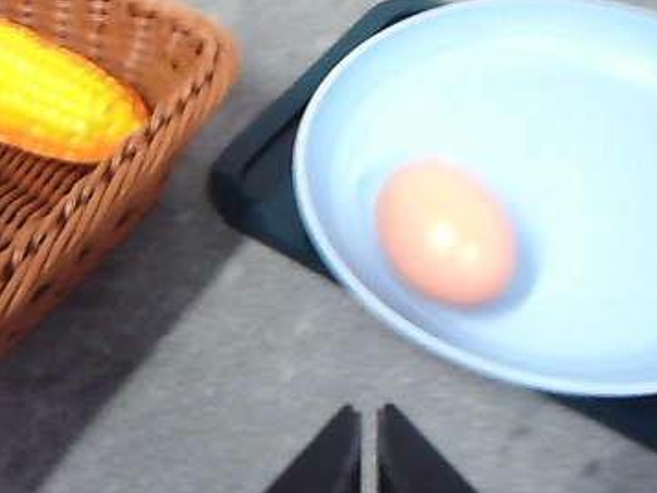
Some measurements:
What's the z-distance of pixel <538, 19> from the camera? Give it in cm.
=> Somewhere near 36.0 centimeters.
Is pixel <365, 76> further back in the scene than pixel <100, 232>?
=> yes
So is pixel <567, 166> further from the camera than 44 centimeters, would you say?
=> no
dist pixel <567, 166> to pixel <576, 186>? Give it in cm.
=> Roughly 1.1 centimeters.
